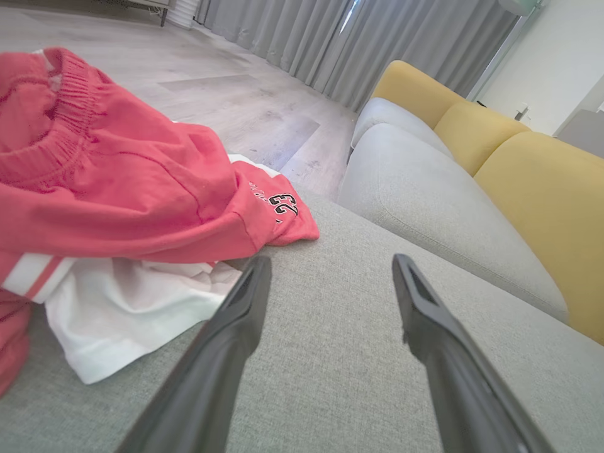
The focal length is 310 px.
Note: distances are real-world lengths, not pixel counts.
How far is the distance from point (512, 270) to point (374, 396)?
0.613 meters

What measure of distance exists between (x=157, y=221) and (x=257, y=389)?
10.8cm

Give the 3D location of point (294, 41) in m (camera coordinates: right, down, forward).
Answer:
(-0.077, -1.928, 3.286)

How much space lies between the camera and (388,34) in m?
3.081

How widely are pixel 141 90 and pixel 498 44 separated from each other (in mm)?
3291

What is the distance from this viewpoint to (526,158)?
119.6 cm

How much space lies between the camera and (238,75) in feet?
7.709

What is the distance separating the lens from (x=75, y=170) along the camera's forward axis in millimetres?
167

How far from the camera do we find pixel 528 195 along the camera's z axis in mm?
1066

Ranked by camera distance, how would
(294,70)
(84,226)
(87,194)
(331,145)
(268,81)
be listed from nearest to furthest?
(84,226) < (87,194) < (331,145) < (268,81) < (294,70)

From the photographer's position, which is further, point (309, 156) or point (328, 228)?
point (309, 156)

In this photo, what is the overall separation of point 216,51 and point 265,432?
301.0cm

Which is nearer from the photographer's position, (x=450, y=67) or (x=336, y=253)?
(x=336, y=253)

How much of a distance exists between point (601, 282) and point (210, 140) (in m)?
0.910

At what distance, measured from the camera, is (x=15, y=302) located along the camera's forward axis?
0.149 meters

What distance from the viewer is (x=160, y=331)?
0.174 m

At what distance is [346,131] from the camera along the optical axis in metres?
2.537

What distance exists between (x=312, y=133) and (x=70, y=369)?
2009 mm

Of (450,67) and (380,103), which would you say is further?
(450,67)

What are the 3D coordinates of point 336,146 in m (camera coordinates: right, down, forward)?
(0.229, -0.525, 2.046)

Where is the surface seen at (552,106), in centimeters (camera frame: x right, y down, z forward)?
(147.0, -71.6, 168.0)

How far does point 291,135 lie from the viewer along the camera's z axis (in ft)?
5.981

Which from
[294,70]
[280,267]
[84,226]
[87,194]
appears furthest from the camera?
[294,70]
